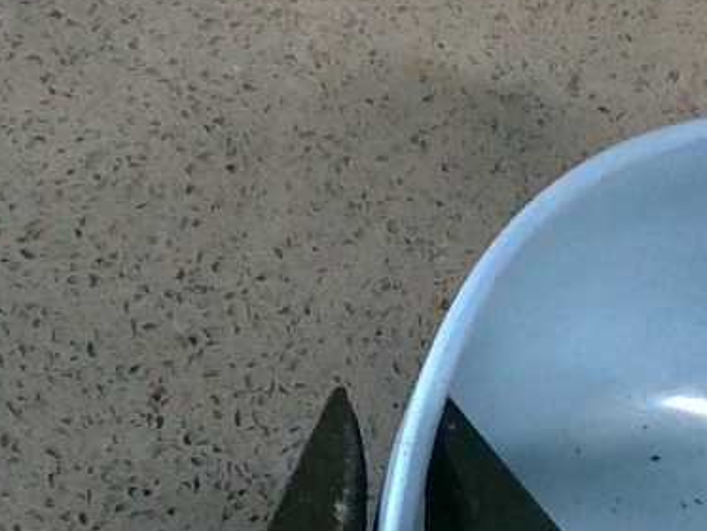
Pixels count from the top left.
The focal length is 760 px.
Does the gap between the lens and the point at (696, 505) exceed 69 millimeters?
Yes.
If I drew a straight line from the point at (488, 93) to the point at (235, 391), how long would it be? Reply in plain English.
Estimated: 96 millimeters.
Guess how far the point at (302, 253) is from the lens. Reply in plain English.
Somewhere near 163 millimeters.
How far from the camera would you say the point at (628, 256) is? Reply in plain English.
About 118 millimeters from the camera.
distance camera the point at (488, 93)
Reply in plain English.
I'd estimate 188 millimeters.
